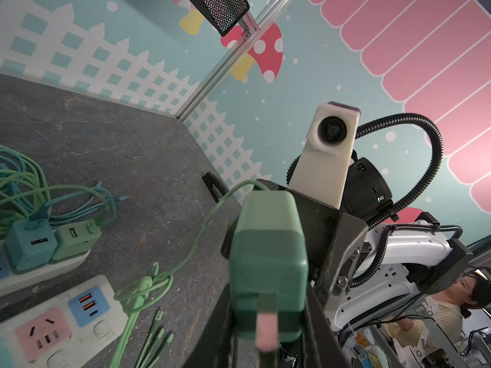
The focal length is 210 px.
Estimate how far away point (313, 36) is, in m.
0.741
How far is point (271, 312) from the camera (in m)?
0.073
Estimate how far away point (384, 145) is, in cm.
69.1
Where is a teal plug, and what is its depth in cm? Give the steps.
Pixel: (29, 245)
Edges: (25, 218), (39, 266)
Span in pixels = sqrt((39 - 25)^2 + (266 - 218)^2) = 50 px
True span ≈ 5.3 cm
Distance from the camera = focal length * true span / span in pixels = 210 * 5.3 / 50 = 22.3 cm
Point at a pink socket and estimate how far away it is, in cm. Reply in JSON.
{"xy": [43, 334], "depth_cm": 20.9}
